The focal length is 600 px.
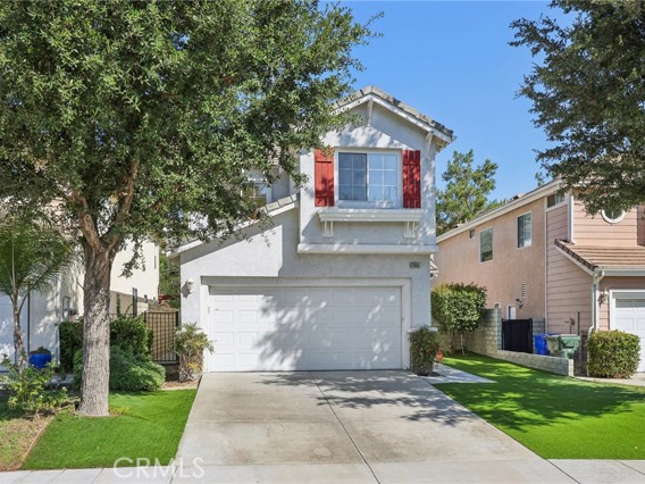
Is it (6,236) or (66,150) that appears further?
(6,236)

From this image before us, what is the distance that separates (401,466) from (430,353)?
667cm

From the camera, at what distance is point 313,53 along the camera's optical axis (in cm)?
934

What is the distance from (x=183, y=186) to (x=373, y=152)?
6897mm

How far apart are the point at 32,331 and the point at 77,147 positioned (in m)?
8.27

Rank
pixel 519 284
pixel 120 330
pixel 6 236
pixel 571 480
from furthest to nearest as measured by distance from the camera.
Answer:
pixel 519 284, pixel 120 330, pixel 6 236, pixel 571 480

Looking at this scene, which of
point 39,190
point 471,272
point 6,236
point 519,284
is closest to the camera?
point 39,190

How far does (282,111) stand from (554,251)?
11746mm

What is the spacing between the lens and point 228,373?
46.9ft

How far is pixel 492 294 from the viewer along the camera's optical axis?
76.6 ft

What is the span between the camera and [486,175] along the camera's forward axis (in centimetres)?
3559

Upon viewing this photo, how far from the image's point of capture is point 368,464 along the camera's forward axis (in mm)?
7673

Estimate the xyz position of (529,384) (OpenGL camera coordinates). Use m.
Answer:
(4.62, -3.18, -13.38)

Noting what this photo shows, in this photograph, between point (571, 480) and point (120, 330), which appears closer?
point (571, 480)

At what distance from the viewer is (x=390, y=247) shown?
1452cm

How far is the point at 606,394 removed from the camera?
12159mm

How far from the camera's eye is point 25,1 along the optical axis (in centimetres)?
740

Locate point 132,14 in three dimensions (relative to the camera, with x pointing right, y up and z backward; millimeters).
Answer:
(-2318, 2775, -7375)

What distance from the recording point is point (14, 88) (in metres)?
7.59

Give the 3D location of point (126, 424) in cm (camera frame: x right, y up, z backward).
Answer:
(-289, -269, -895)

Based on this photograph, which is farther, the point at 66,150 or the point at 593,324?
the point at 593,324

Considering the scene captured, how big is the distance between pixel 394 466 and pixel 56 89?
20.6 feet

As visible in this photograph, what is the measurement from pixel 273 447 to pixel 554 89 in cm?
798
